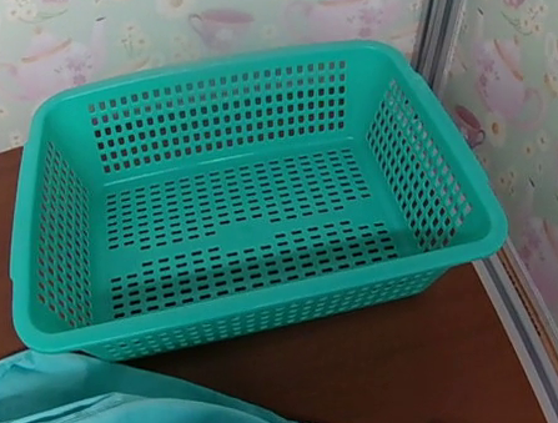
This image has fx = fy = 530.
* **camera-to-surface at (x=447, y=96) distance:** 61.1 centimetres
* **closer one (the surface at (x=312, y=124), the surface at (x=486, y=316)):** the surface at (x=486, y=316)
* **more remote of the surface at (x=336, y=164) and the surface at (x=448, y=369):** the surface at (x=336, y=164)
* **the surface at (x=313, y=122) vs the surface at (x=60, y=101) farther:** the surface at (x=313, y=122)
